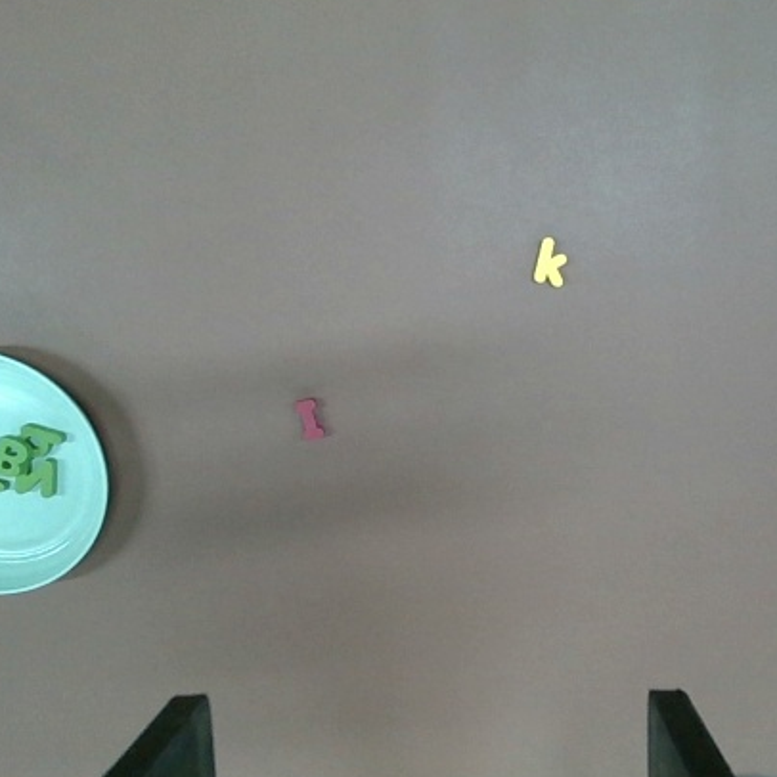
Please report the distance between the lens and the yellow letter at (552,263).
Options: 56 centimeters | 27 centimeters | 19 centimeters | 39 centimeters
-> 56 centimeters
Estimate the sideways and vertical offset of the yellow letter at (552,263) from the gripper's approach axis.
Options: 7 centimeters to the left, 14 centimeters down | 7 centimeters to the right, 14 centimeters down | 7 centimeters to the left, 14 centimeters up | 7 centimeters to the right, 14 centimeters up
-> 7 centimeters to the right, 14 centimeters up
